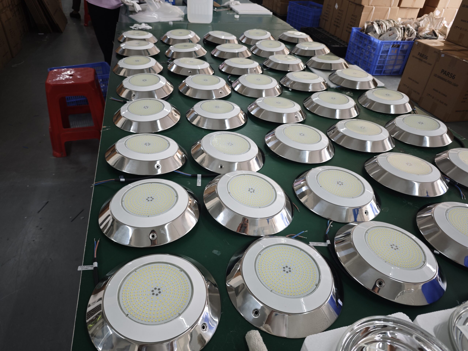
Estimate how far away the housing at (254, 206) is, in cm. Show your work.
Edges: (204, 204), (293, 204)
Physical span ≈ 22.3 cm
Span in pixels = 293 - 204 = 89 px
Focal length ≈ 310 px
Distance = focal length × physical span / span in pixels = 310 × 22.3 / 89 = 77.7 cm
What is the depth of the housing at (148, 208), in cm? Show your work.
Edges: (97, 220), (199, 206)
Physical span ≈ 24.2 cm
Span in pixels = √((199 - 97)² + (220 - 206)²) = 103 px
Distance = focal length × physical span / span in pixels = 310 × 24.2 / 103 = 72.8 cm
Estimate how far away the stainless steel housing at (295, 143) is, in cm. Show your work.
Edges: (265, 135), (334, 150)
Physical span ≈ 23.5 cm
Span in pixels = √((334 - 265)² + (150 - 135)²) = 71 px
Distance = focal length × physical span / span in pixels = 310 × 23.5 / 71 = 102.6 cm
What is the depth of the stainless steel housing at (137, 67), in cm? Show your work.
Edges: (112, 70), (161, 65)
Physical span ≈ 24.0 cm
Span in pixels = √((161 - 112)² + (70 - 65)²) = 49 px
Distance = focal length × physical span / span in pixels = 310 × 24.0 / 49 = 151.8 cm
